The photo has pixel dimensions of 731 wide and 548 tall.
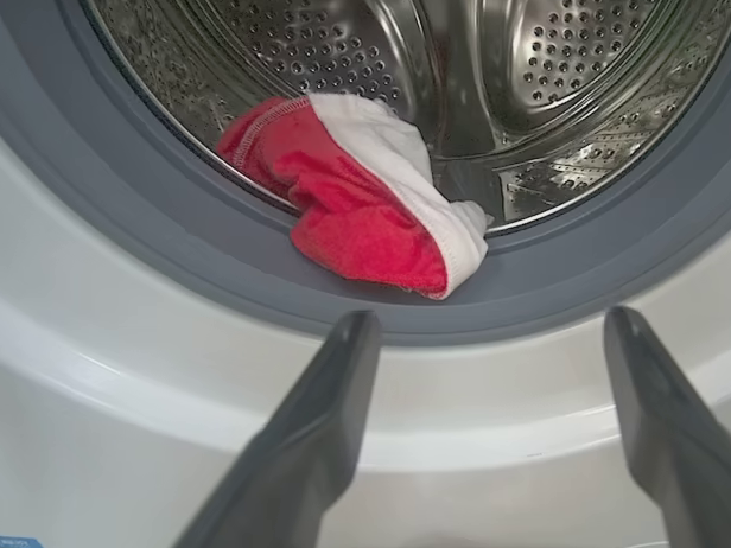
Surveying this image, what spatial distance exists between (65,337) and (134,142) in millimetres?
101

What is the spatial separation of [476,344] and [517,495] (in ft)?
0.38

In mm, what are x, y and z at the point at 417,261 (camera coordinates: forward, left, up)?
(277, -24, 5)

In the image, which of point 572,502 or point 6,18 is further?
point 572,502

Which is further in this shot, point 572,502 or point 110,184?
point 572,502

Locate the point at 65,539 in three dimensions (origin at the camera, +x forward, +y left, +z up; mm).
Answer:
(421, 189, -170)

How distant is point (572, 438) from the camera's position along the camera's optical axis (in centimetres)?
31.5

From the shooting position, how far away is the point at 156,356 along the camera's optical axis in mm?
317

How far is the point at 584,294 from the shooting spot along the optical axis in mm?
263

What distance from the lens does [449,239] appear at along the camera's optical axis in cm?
27.7

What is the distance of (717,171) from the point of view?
21.6 cm

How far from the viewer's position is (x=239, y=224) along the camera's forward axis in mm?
299

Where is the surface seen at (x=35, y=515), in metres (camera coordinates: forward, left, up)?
(0.404, 0.199, -0.147)

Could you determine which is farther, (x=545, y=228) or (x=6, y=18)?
(x=545, y=228)

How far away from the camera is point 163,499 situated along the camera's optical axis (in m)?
0.38

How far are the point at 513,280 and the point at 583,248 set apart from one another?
0.04 meters

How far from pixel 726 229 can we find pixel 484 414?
0.544 feet

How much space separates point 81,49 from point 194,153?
74 mm

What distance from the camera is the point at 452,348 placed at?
30.0 centimetres

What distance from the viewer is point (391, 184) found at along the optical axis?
29.4 centimetres

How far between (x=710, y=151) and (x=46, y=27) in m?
0.27
